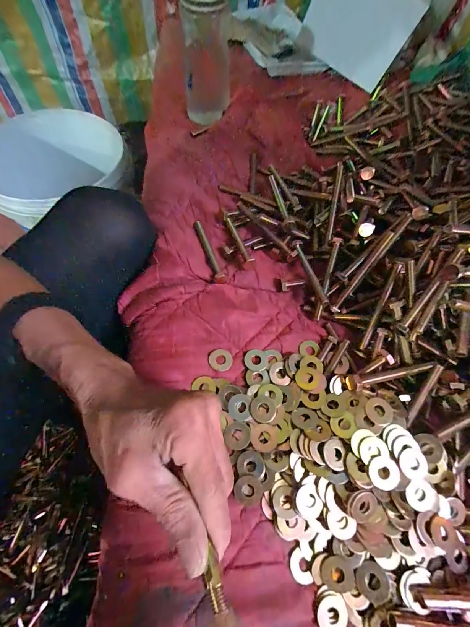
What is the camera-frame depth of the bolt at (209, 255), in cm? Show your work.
Opposite edges: (197, 220), (221, 283)
Real size across the view ~ 8.4 cm
Size in the image = sqrt((221 - 197)**2 + (283 - 220)**2) = 67 px
Focal length ~ 280 px
Distance = focal length * real size / size in the image = 280 * 8.4 / 67 = 35.1 cm
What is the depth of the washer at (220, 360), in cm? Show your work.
Opposite edges: (208, 360), (233, 360)
Real size across the view ~ 2.7 cm
Size in the image = 233 - 208 = 25 px
Distance = focal length * real size / size in the image = 280 * 2.7 / 25 = 30.2 cm
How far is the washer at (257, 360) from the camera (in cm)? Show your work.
Opposite edges: (243, 360), (267, 360)
Real size across the view ~ 2.6 cm
Size in the image = 267 - 243 = 24 px
Distance = focal length * real size / size in the image = 280 * 2.6 / 24 = 30.3 cm
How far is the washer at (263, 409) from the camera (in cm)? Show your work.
Opposite edges: (263, 395), (263, 423)
Real size across the view ~ 2.7 cm
Size in the image = 423 - 395 = 28 px
Distance = focal length * real size / size in the image = 280 * 2.7 / 28 = 27.0 cm
